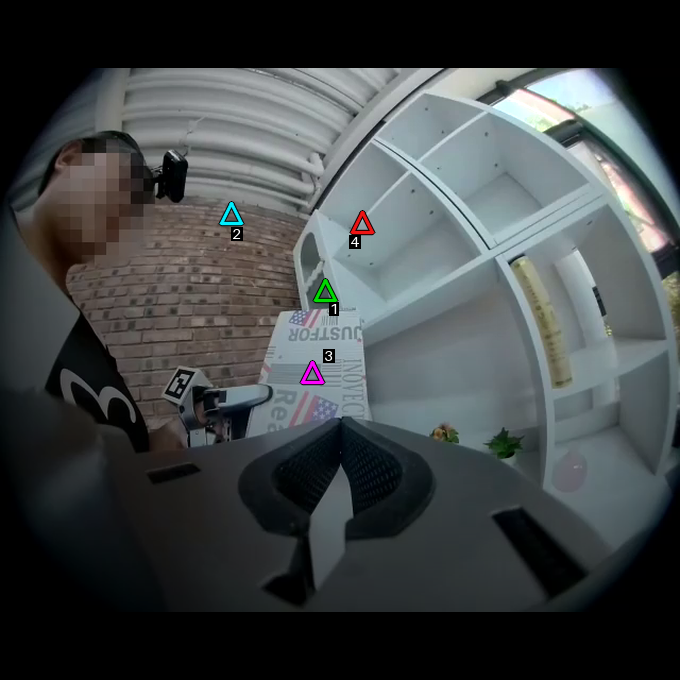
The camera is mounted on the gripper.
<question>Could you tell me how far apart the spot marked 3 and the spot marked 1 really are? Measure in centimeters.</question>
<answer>47.4 cm</answer>
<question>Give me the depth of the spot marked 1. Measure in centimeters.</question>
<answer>64.1 cm</answer>
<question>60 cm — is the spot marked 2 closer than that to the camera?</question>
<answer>no</answer>
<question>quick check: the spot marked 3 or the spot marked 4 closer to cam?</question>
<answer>the spot marked 3</answer>
